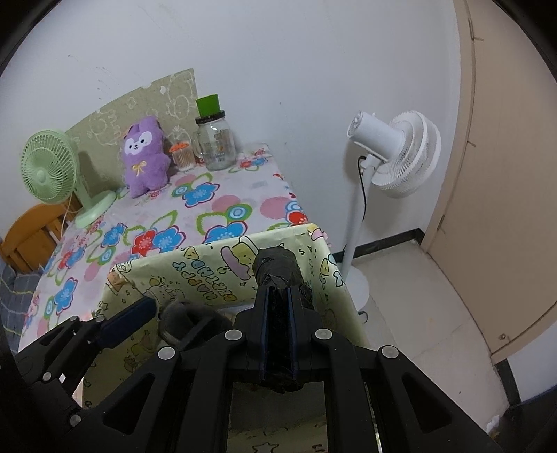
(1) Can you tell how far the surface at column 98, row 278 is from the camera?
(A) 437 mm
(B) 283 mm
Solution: (B) 283 mm
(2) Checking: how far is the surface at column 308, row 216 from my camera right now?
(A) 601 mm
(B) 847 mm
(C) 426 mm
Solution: (B) 847 mm
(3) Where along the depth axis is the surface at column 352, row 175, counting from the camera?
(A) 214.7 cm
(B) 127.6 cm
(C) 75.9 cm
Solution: (C) 75.9 cm
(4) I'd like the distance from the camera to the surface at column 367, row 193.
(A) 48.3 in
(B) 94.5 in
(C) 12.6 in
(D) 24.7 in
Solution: (D) 24.7 in
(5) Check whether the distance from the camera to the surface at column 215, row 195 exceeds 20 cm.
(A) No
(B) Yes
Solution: (B) Yes
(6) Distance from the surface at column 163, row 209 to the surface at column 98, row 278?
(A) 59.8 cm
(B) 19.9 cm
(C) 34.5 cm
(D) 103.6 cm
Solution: (B) 19.9 cm
